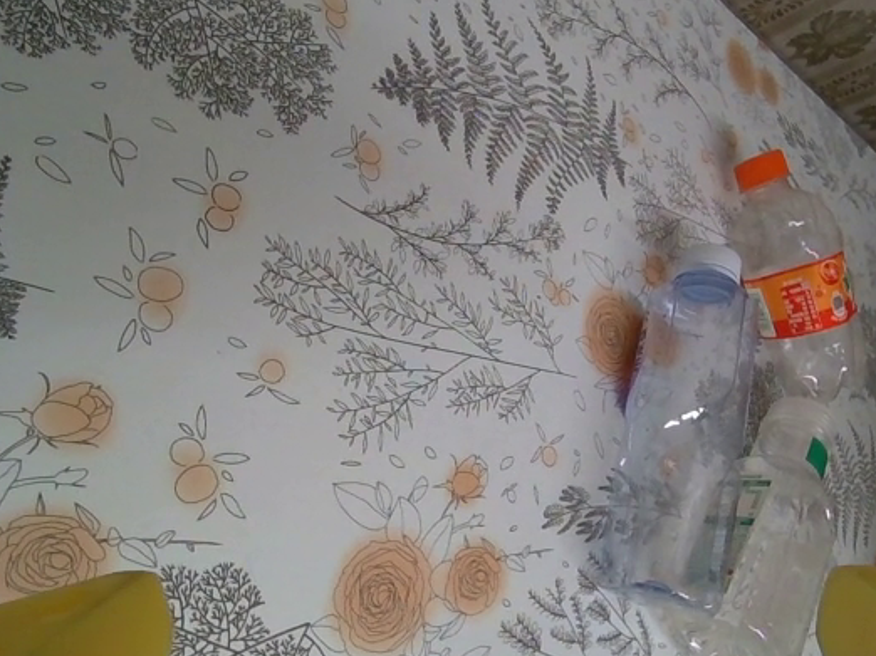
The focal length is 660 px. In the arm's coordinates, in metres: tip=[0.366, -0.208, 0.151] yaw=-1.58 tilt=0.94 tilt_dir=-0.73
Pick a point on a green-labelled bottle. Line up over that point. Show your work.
Green-labelled bottle: pixel (779, 544)
Spot straight below the gripper: (191, 547)
Error right in the image ~ 0.258 m
Error up in the image ~ -0.013 m
Image right, in the arm's axes = (cos(yaw), sin(yaw)) = (cos(-1.58), sin(-1.58)) = (-0.009, -1.000)
Image up, in the arm's axes = (-sin(yaw), cos(yaw)) = (1.000, -0.009)
Move = error right * image right + error up * image up = 0.258 * (-0.009, -1.000) + (-0.013) * (1.000, -0.009) = (-0.015, -0.258) m
Target = tip + move = (0.366, -0.208) + (-0.015, -0.258) = (0.351, -0.466) m
Distance to move = sqrt((-0.015)**2 + (-0.258)**2) = 0.258 m
Lined up to begin with (within 0.02 m)? 0.258 >= 0.02, so no
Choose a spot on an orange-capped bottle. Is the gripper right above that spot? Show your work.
Orange-capped bottle: pixel (791, 275)
Spot straight below the gripper: (191, 547)
Error right in the image ~ 0.322 m
Error up in the image ~ 0.140 m
Image right, in the arm's axes = (cos(yaw), sin(yaw)) = (cos(-1.58), sin(-1.58)) = (-0.009, -1.000)
Image up, in the arm's axes = (-sin(yaw), cos(yaw)) = (1.000, -0.009)
Move = error right * image right + error up * image up = 0.322 * (-0.009, -1.000) + 0.140 * (1.000, -0.009) = (0.137, -0.323) m
Target = tip + move = (0.366, -0.208) + (0.137, -0.323) = (0.503, -0.531) m
Distance to move = sqrt(0.137**2 + (-0.323)**2) = 0.351 m
Lined up (within 0.02 m)? 0.351 >= 0.02, so no
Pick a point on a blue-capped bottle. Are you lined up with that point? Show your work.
Blue-capped bottle: pixel (685, 426)
Spot straight below the gripper: (191, 547)
Error right in the image ~ 0.214 m
Error up in the image ~ 0.044 m
Image right, in the arm's axes = (cos(yaw), sin(yaw)) = (cos(-1.58), sin(-1.58)) = (-0.009, -1.000)
Image up, in the arm's axes = (-sin(yaw), cos(yaw)) = (1.000, -0.009)
Move = error right * image right + error up * image up = 0.214 * (-0.009, -1.000) + 0.044 * (1.000, -0.009) = (0.042, -0.214) m
Target = tip + move = (0.366, -0.208) + (0.042, -0.214) = (0.408, -0.422) m
Distance to move = sqrt(0.042**2 + (-0.214)**2) = 0.218 m
Lined up (within 0.02 m)? 0.218 >= 0.02, so no
